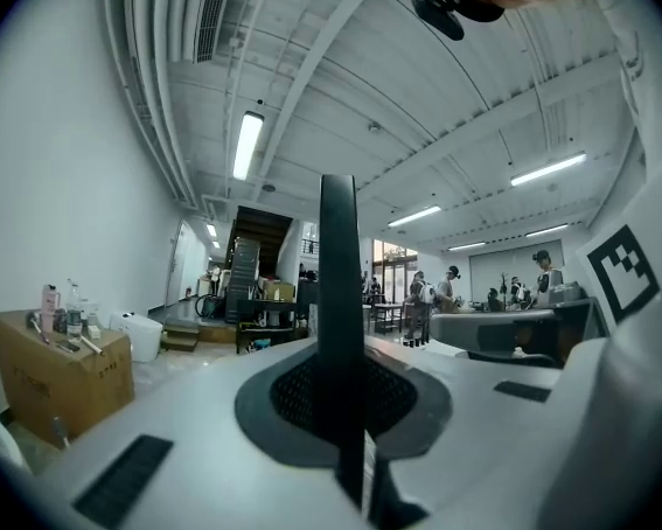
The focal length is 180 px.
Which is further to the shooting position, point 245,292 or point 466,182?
point 245,292

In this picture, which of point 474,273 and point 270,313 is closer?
point 270,313

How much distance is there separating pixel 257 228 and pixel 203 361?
120.58 inches

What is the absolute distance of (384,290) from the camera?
234.91 inches

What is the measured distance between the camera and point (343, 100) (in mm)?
1329

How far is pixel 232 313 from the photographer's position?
3073mm

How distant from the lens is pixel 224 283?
379.0 cm

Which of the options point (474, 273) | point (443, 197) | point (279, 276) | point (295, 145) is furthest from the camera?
point (474, 273)

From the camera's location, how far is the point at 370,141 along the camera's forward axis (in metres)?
1.855

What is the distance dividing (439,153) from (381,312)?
161.51 inches

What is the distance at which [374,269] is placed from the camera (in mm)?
5983

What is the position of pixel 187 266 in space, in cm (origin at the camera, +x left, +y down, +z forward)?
(430.5, 10.8, 452.5)

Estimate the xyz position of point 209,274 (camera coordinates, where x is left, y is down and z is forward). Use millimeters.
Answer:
(5025, 465, 6585)

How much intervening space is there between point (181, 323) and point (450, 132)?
480.6 cm

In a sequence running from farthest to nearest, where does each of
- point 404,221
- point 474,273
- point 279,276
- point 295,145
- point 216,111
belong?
1. point 474,273
2. point 279,276
3. point 404,221
4. point 295,145
5. point 216,111

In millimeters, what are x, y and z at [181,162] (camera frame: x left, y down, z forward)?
(2026, -1339, 1759)

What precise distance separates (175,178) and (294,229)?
2.654 metres

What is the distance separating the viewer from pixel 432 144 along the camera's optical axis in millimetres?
1711

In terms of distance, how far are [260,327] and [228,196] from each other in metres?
2.545

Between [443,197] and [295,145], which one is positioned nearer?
[295,145]

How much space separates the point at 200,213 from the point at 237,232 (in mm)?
1184

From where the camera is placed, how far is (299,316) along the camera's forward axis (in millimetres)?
3736

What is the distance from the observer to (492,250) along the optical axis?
4754 millimetres
